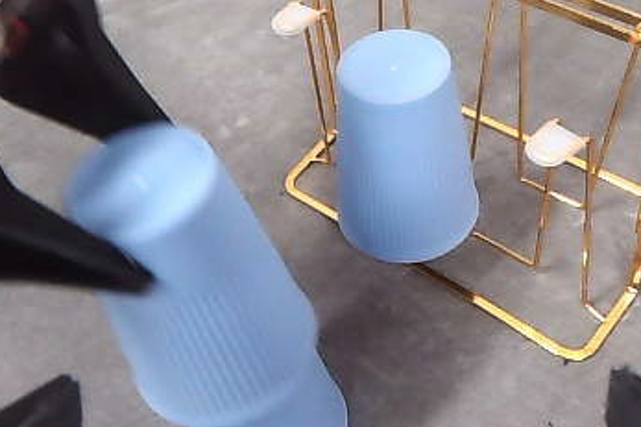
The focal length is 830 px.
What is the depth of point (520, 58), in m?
0.61
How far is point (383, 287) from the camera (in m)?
0.50
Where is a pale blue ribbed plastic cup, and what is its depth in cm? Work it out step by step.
Position in the image: (220, 337)
Opposite edges: (132, 362), (284, 267)
Span in the image = √((284 − 132)² + (362 − 267)²) = 179 px
Real span ≈ 7.2 cm
Depth = focal length × real span ÷ span in the image = 830 × 7.2 ÷ 179 = 33.4 cm
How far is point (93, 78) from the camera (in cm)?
31.0
